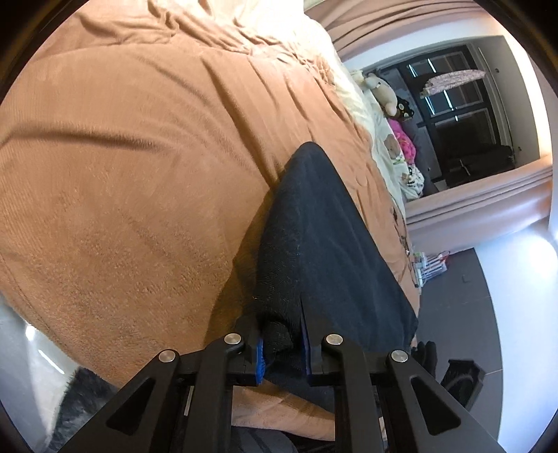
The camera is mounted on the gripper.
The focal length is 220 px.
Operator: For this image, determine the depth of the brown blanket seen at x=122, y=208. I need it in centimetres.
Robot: roughly 10.8 cm
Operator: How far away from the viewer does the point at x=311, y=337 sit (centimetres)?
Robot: roughly 8.1 cm
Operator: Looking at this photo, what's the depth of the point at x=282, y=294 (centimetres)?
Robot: roughly 10.8 cm
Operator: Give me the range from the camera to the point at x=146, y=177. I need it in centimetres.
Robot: roughly 12.6 cm
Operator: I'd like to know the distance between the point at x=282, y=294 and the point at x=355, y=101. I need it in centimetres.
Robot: roughly 102.1 cm
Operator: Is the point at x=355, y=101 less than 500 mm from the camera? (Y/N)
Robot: N
